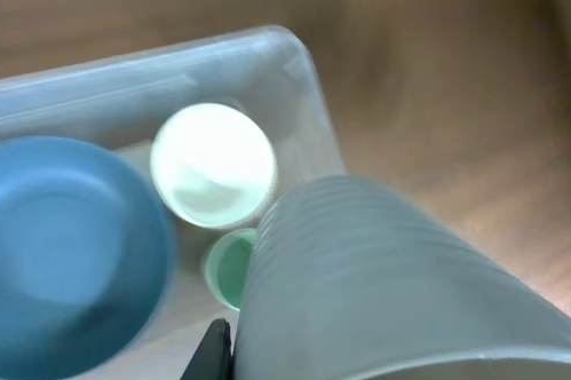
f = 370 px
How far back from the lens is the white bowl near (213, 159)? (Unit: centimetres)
40.9 cm
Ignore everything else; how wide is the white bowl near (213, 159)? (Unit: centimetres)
12.4 cm
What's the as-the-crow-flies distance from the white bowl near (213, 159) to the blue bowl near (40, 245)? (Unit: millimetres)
191 mm
